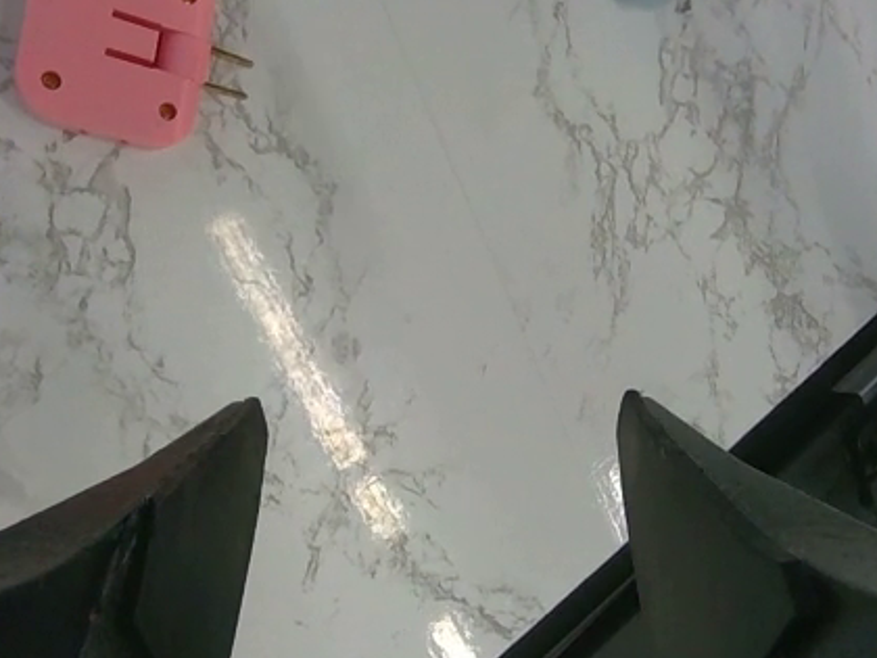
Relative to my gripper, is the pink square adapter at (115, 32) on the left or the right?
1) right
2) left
2
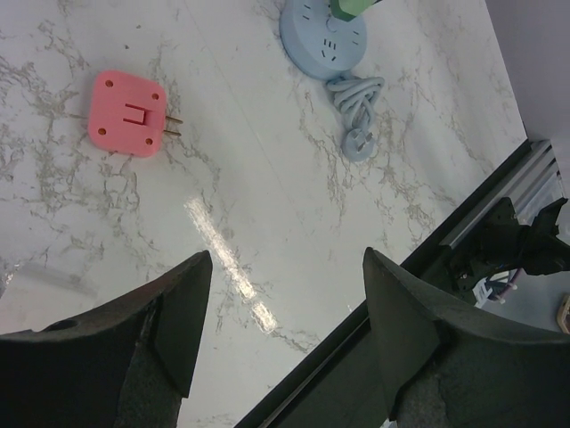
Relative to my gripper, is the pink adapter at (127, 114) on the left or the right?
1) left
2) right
1
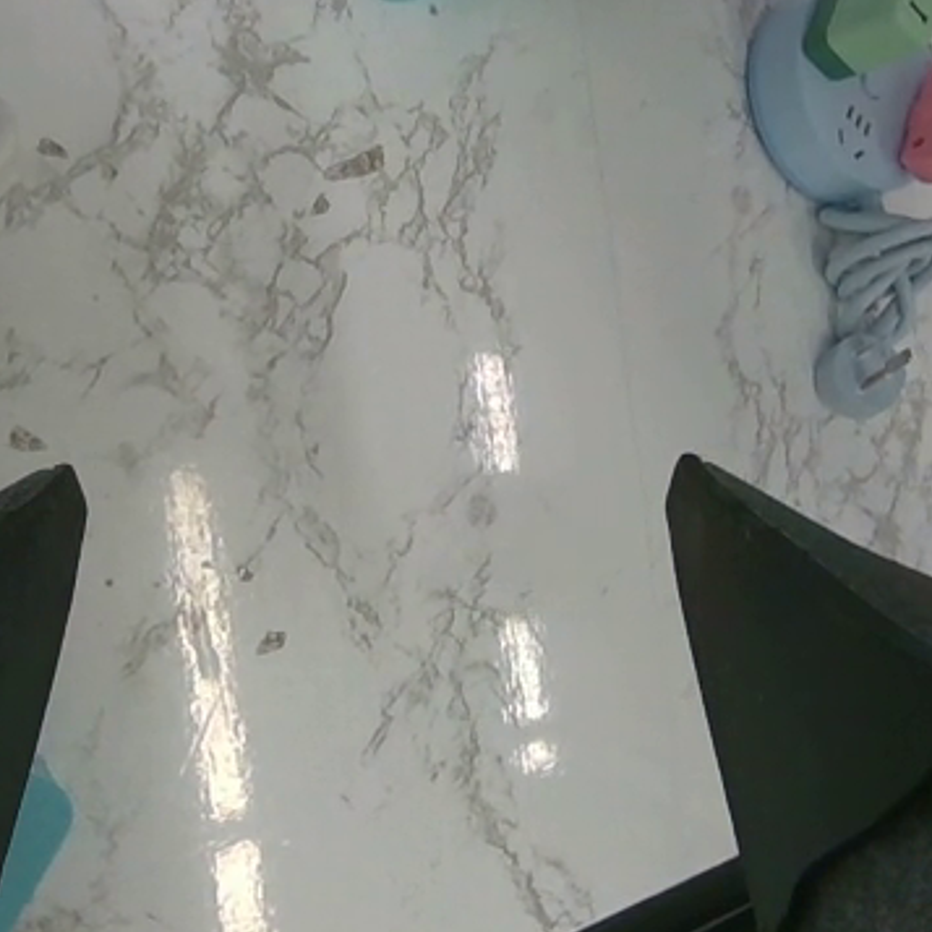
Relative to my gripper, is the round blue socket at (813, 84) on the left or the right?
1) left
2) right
2
